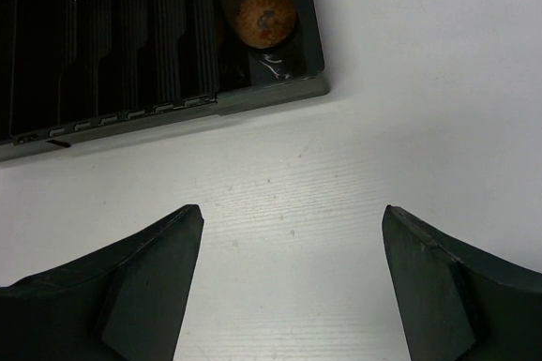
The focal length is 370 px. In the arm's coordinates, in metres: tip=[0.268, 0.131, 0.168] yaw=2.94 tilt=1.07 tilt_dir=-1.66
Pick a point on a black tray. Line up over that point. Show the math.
Black tray: at (115, 43)
Going straight down, the gripper lands at: (335, 225)
Offset right in the image ≈ -0.220 m
Offset up in the image ≈ 0.188 m
Image right, in the arm's axes = (cos(yaw), sin(yaw)) = (cos(2.94), sin(2.94)) = (-0.980, 0.200)
Image up, in the arm's axes = (-sin(yaw), cos(yaw)) = (-0.200, -0.980)
Move = offset right × image right + offset up × image up = -0.220 × (-0.980, 0.200) + 0.188 × (-0.200, -0.980) = (0.178, -0.228) m
Target = tip + move = (0.268, 0.131) + (0.178, -0.228) = (0.446, -0.097) m
Length of the move = √(0.178² + (-0.228)²) = 0.289 m
Lined up already (within 0.02 m)? 0.289 ≥ 0.02, so no
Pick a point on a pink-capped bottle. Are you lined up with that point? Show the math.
Pink-capped bottle: at (259, 7)
Going straight down, the gripper lands at: (335, 225)
Offset right in the image ≈ -0.053 m
Offset up in the image ≈ 0.179 m
Image right, in the arm's axes = (cos(yaw), sin(yaw)) = (cos(2.94), sin(2.94)) = (-0.980, 0.200)
Image up, in the arm's axes = (-sin(yaw), cos(yaw)) = (-0.200, -0.980)
Move = offset right × image right + offset up × image up = -0.053 × (-0.980, 0.200) + 0.179 × (-0.200, -0.980) = (0.016, -0.186) m
Target = tip + move = (0.268, 0.131) + (0.016, -0.186) = (0.284, -0.055) m
Length of the move = √(0.016² + (-0.186)²) = 0.187 m
Lined up (within 0.02 m)? 0.187 ≥ 0.02, so no
